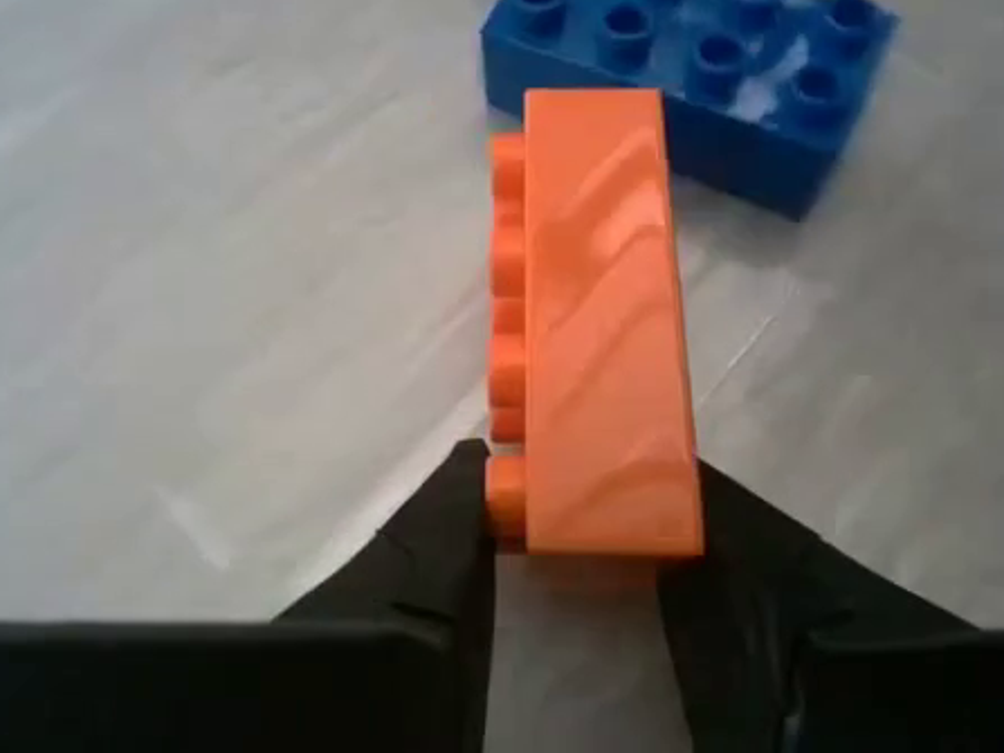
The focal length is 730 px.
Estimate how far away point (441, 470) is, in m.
0.095
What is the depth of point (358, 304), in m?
0.132
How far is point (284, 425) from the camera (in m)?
0.124
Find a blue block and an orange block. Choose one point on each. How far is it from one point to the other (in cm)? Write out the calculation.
Blue block: pixel (672, 19), depth ~ 12.3 cm
Orange block: pixel (594, 493), depth ~ 7.9 cm
Offset in the image plane ~ 7.5 cm
Depth offset = 12.3 - 7.9 = 4.4 cm
Total distance = sqrt(offset in the image plane**2 + depth offset**2) = sqrt(7.5**2 + 4.4**2) = 8.7 cm
